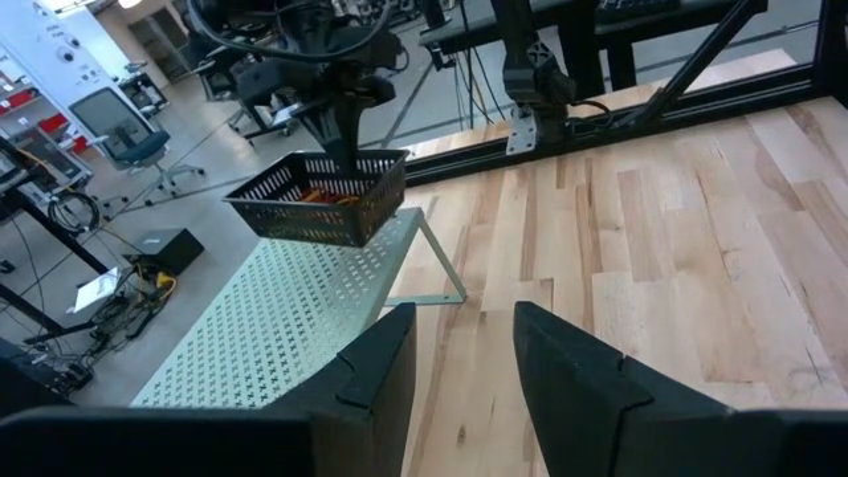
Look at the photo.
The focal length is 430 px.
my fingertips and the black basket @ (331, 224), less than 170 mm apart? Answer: nope
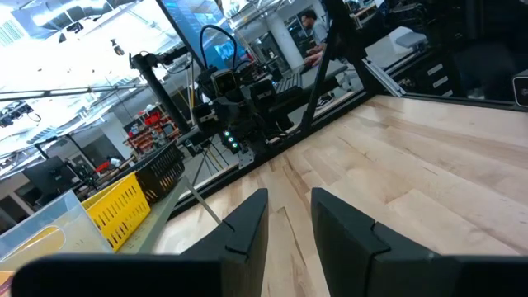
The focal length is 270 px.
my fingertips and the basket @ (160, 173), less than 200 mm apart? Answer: nope
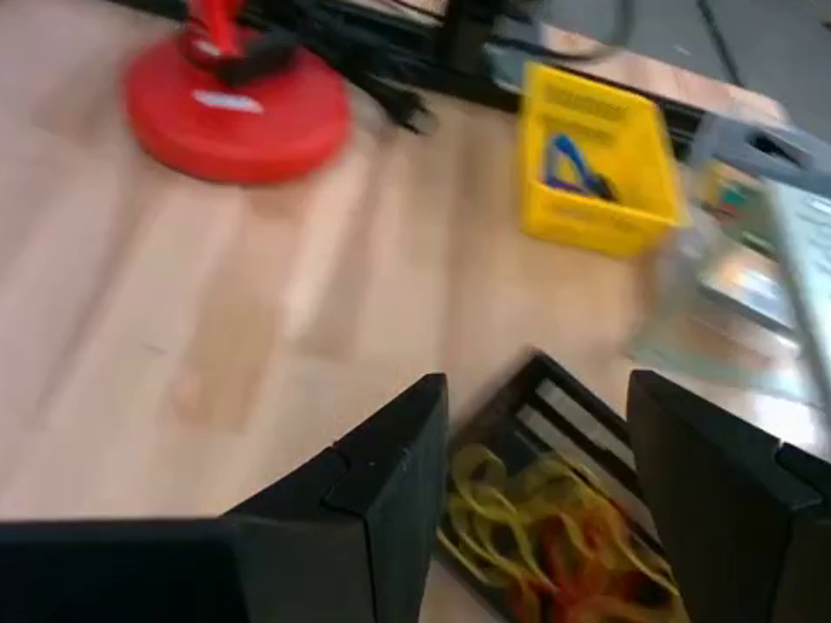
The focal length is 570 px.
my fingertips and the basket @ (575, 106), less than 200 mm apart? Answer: nope
